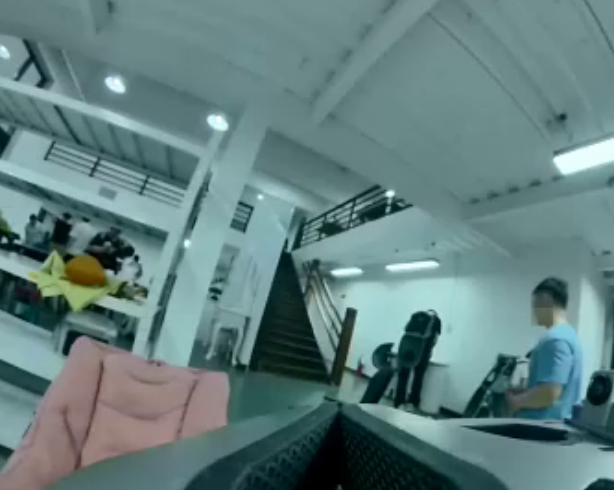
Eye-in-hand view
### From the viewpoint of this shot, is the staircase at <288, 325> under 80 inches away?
Nope

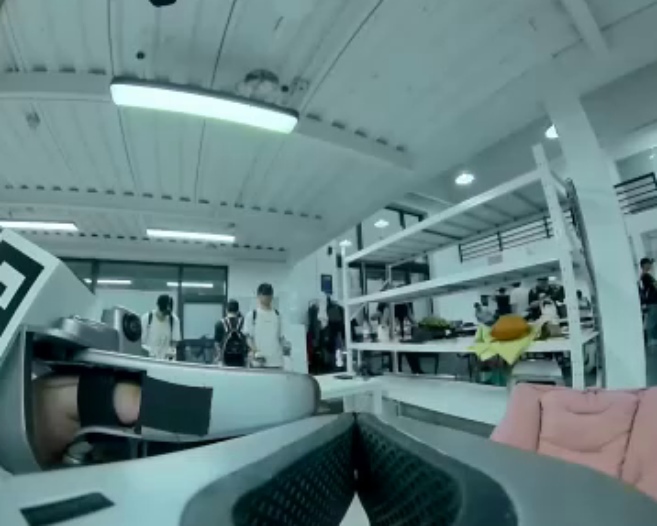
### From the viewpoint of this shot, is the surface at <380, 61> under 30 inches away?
Nope

